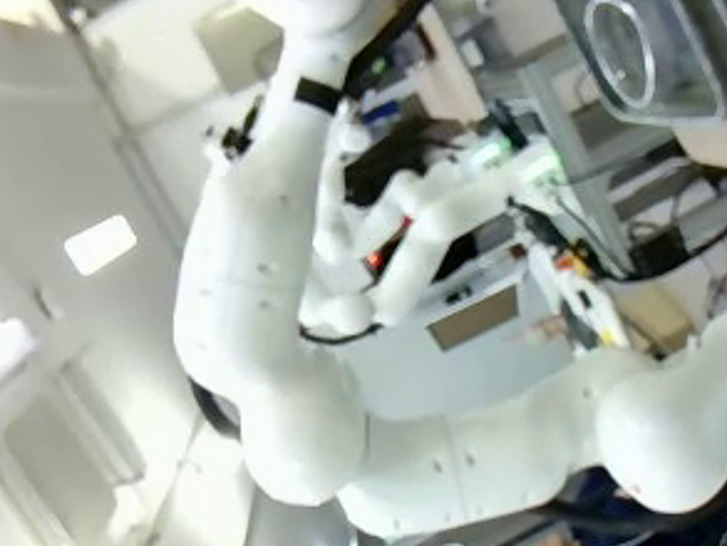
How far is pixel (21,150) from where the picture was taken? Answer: about 4.24 m
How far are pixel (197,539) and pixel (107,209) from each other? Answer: about 2.12 m
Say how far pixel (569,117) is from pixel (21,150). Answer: about 3.00 m
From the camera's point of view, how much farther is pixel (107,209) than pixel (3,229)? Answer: about 1.35 m
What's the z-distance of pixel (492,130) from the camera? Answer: about 2.45 m
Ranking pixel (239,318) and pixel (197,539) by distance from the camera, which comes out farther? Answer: pixel (197,539)
